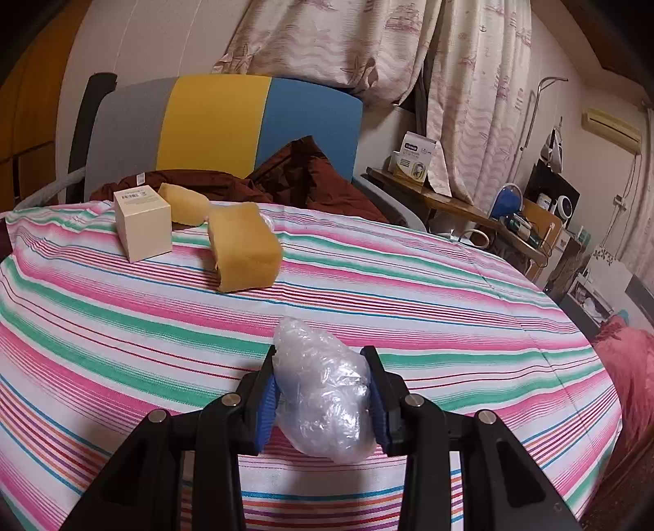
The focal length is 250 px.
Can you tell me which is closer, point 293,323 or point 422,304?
point 293,323

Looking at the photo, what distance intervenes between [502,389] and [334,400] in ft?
0.613

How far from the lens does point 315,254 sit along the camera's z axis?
29.2cm

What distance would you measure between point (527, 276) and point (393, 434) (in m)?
2.166

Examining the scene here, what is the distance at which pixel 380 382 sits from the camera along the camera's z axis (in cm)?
9.0

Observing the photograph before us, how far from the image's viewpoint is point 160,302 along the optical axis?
171 mm

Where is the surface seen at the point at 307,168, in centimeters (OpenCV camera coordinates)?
(-4.1, -34.6, 68.1)

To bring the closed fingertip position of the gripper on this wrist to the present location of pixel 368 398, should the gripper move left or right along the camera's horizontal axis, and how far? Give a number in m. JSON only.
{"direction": "right", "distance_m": 0.018}

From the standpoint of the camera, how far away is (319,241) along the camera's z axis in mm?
321

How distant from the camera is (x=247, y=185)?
0.554 m

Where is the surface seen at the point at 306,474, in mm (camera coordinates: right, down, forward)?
(-7, 95, 99)

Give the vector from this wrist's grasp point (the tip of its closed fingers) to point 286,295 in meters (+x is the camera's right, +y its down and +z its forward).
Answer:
(-0.032, -0.027, 0.091)

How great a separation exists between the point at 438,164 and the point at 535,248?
0.898 metres

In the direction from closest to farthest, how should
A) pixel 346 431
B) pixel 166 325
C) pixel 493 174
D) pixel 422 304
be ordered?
pixel 346 431, pixel 166 325, pixel 422 304, pixel 493 174

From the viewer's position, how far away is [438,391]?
161mm

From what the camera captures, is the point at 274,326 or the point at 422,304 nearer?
the point at 274,326

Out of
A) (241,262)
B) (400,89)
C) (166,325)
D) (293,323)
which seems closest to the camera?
(293,323)

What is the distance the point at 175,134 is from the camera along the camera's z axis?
2.188 feet

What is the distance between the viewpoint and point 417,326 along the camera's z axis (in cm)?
22.5

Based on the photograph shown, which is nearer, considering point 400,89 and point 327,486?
point 327,486

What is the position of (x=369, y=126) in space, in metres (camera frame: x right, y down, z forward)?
(0.248, -0.825, 1.090)

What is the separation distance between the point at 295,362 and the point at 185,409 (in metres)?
0.075

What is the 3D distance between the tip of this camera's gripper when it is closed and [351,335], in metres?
0.072

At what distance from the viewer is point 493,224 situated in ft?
3.087

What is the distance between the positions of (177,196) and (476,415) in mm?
335

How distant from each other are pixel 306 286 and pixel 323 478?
0.171m

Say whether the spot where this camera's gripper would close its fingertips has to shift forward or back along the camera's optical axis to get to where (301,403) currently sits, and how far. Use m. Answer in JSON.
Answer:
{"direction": "back", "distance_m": 0.039}
